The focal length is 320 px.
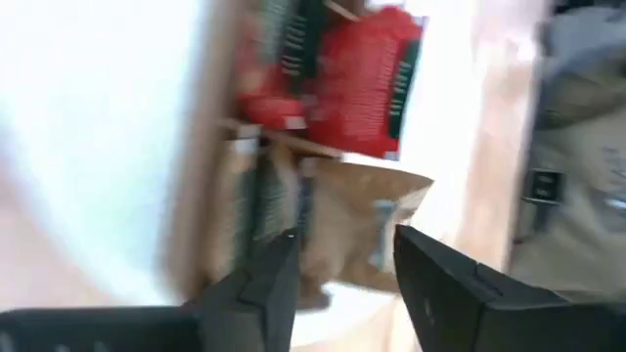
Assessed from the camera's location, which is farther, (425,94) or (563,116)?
(563,116)

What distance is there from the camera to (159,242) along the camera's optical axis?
171 millimetres

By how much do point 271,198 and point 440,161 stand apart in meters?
0.23

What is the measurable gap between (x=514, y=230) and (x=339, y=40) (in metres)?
0.45

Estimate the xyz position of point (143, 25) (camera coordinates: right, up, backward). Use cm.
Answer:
(-8.5, 7.6, -15.5)

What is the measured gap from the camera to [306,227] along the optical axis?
15.8 cm

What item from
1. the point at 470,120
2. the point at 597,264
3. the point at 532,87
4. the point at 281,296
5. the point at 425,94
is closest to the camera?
the point at 281,296

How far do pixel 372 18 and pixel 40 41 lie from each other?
14.1 cm

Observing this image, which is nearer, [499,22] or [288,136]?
[288,136]

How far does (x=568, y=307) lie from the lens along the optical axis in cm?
4.1

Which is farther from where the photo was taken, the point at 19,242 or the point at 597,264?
the point at 597,264

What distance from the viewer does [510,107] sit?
421mm

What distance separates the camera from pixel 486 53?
1.208 ft

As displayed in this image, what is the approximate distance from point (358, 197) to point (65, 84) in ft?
0.46

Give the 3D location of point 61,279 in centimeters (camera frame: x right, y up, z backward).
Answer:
(-11.9, -4.7, -14.6)

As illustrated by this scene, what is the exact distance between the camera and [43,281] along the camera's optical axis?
0.468 ft

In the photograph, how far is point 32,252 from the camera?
13.9cm

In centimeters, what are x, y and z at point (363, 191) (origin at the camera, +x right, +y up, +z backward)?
(2.2, -0.6, -14.6)

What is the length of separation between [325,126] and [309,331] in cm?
16.8

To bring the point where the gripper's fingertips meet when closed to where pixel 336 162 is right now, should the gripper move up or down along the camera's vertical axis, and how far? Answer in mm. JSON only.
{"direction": "up", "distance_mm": 27}

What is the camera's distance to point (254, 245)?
0.517 feet

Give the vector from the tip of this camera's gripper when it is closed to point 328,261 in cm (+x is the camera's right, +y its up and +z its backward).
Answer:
(-0.4, -2.1, -4.4)

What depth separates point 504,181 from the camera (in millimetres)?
429

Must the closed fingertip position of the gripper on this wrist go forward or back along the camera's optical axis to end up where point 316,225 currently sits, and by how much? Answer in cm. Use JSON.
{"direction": "forward", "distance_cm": 4.7}

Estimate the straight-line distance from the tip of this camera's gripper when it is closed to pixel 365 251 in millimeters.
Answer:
41

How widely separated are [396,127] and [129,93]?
0.428 feet

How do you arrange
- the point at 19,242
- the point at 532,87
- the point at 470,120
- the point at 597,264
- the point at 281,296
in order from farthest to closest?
1. the point at 597,264
2. the point at 532,87
3. the point at 470,120
4. the point at 19,242
5. the point at 281,296
